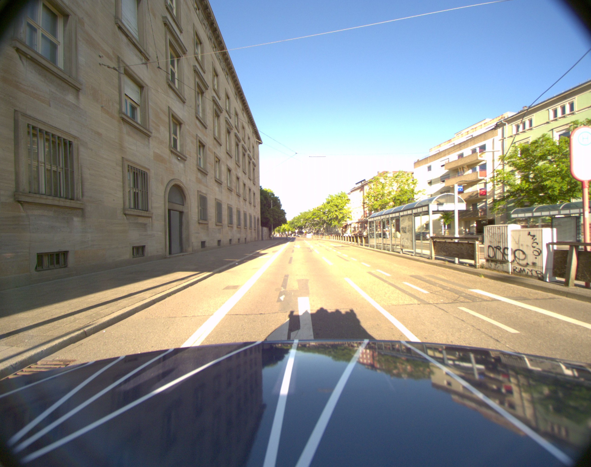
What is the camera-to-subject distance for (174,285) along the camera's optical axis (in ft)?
21.9

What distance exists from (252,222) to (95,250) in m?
25.9

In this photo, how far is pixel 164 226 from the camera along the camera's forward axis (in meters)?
11.6

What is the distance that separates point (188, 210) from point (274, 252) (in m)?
7.29

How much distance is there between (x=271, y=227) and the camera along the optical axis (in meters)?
61.6

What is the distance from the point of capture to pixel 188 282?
7152mm

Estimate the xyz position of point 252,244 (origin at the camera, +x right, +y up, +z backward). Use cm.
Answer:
(-631, -118, -2964)

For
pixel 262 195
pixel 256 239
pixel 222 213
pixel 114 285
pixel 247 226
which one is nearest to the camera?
pixel 114 285

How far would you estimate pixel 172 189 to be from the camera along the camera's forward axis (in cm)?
1287

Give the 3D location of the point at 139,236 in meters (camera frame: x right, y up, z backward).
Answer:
(-7.40, -0.04, -9.78)

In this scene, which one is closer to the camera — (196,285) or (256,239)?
(196,285)

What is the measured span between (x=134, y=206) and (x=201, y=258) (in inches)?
179

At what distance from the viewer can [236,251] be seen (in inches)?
735

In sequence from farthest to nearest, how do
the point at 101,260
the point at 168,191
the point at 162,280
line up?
the point at 168,191 → the point at 101,260 → the point at 162,280

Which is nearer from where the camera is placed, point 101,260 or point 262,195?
point 101,260

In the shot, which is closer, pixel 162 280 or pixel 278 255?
pixel 162 280

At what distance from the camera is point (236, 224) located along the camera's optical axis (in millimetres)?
25155

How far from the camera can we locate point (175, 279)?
746 centimetres

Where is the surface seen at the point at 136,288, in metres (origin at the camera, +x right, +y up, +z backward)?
(-4.80, -1.58, -6.24)

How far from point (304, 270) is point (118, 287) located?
6.44 meters

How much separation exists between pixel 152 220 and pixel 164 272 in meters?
3.67

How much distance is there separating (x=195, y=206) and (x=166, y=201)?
3.47 metres

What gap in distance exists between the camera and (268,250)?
67.2 feet
